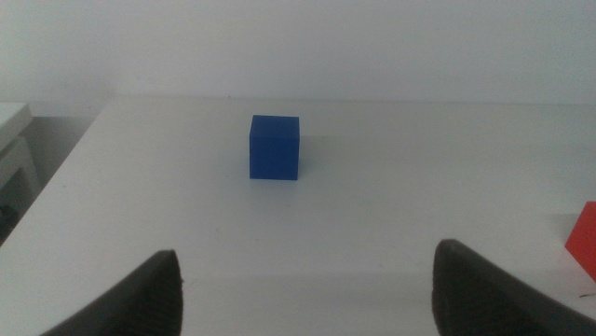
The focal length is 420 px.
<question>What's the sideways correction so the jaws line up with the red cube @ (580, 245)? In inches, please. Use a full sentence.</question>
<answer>The TCP must translate sideways to align with the red cube @ (580, 245), by 9 inches to the right.</answer>
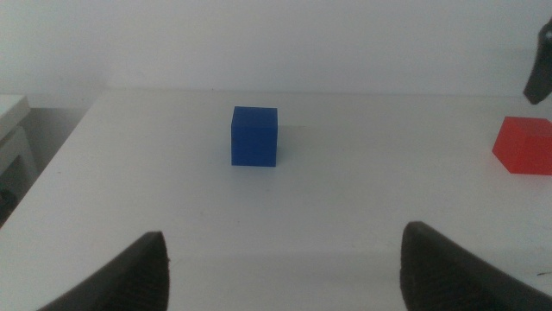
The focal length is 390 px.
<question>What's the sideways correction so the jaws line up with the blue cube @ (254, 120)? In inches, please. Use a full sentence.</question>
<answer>The TCP must translate sideways to align with the blue cube @ (254, 120), by 1 inch to the left.</answer>
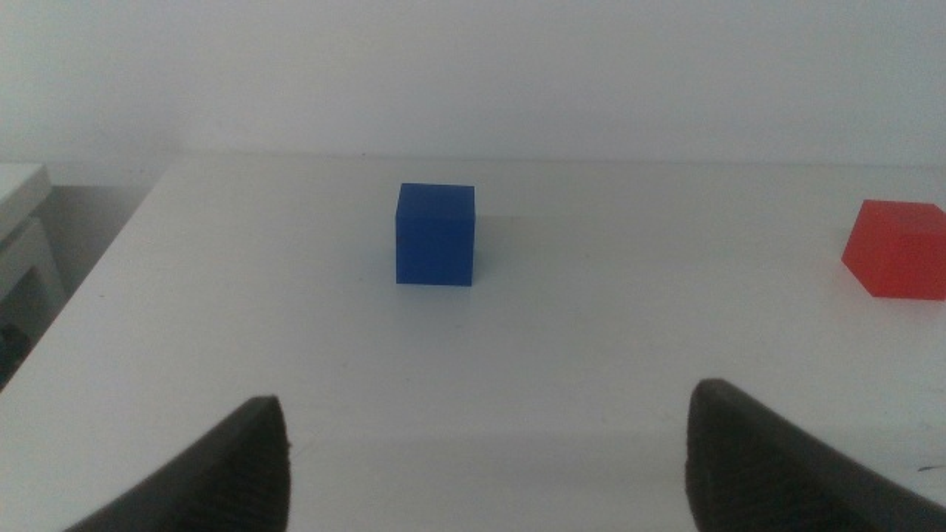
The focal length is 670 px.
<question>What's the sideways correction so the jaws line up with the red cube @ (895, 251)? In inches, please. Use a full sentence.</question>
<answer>The TCP must translate sideways to align with the red cube @ (895, 251), by 11 inches to the right.</answer>
